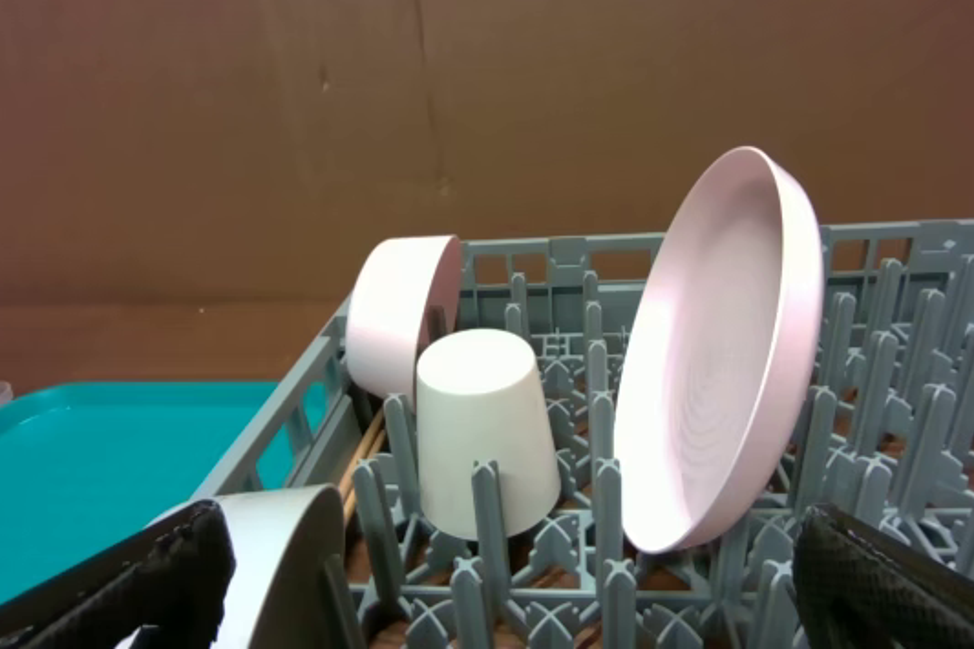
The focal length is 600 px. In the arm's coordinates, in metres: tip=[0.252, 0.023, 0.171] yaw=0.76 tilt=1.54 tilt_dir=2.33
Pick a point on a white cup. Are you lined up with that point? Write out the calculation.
White cup: at (481, 393)
Spot straight below the gripper: below the image
Error right in the image ≈ -0.019 m
Error up in the image ≈ 0.150 m
Image right, in the arm's axes = (cos(yaw), sin(yaw)) = (cos(0.76), sin(0.76)) = (0.725, 0.689)
Image up, in the arm's axes = (-sin(yaw), cos(yaw)) = (-0.689, 0.725)
Move = error right × image right + error up × image up = -0.019 × (0.725, 0.689) + 0.150 × (-0.689, 0.725) = (-0.117, 0.096) m
Target = tip + move = (0.252, 0.023) + (-0.117, 0.096) = (0.135, 0.119) m
Distance to move = √((-0.117)² + 0.096²) = 0.151 m
Lined up (within 0.02 m)? 0.151 ≥ 0.02, so no
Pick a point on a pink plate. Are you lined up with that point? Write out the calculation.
Pink plate: at (720, 357)
Spot straight below the gripper: below the image
Error right in the image ≈ 0.097 m
Error up in the image ≈ 0.183 m
Image right, in the arm's axes = (cos(yaw), sin(yaw)) = (cos(0.76), sin(0.76)) = (0.725, 0.689)
Image up, in the arm's axes = (-sin(yaw), cos(yaw)) = (-0.689, 0.725)
Move = error right × image right + error up × image up = 0.097 × (0.725, 0.689) + 0.183 × (-0.689, 0.725) = (-0.056, 0.200) m
Target = tip + move = (0.252, 0.023) + (-0.056, 0.200) = (0.196, 0.223) m
Distance to move = √((-0.056)² + 0.200²) = 0.208 m
Lined up (within 0.02 m)? 0.208 ≥ 0.02, so no
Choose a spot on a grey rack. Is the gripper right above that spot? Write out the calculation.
Grey rack: at (943, 362)
Spot straight below the gripper: below the image
Error right in the image ≈ 0.281 m
Error up in the image ≈ 0.275 m
Image right, in the arm's axes = (cos(yaw), sin(yaw)) = (cos(0.76), sin(0.76)) = (0.725, 0.689)
Image up, in the arm's axes = (-sin(yaw), cos(yaw)) = (-0.689, 0.725)
Move = error right × image right + error up × image up = 0.281 × (0.725, 0.689) + 0.275 × (-0.689, 0.725) = (0.014, 0.393) m
Target = tip + move = (0.252, 0.023) + (0.014, 0.393) = (0.266, 0.416) m
Distance to move = √(0.014² + 0.393²) = 0.393 m
Lined up (within 0.02 m)? 0.393 ≥ 0.02, so no
